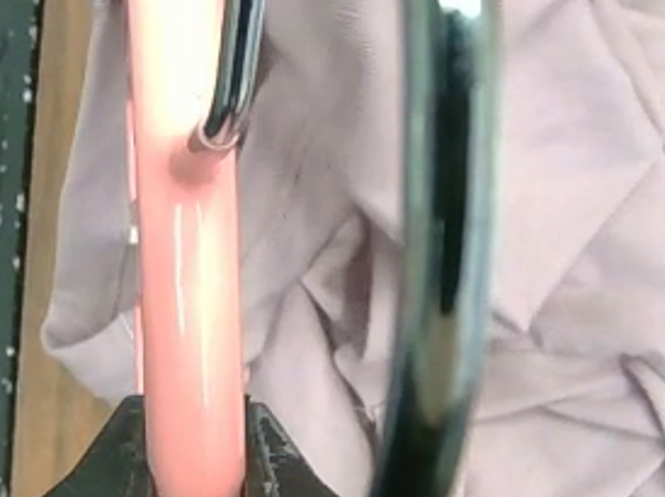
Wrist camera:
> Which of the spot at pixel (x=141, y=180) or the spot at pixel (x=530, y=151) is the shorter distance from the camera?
The spot at pixel (x=141, y=180).
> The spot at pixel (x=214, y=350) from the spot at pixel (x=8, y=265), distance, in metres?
Around 0.274 metres.
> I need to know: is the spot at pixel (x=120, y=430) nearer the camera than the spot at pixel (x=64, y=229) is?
Yes.
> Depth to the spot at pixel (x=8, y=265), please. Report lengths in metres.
Around 0.356 metres.
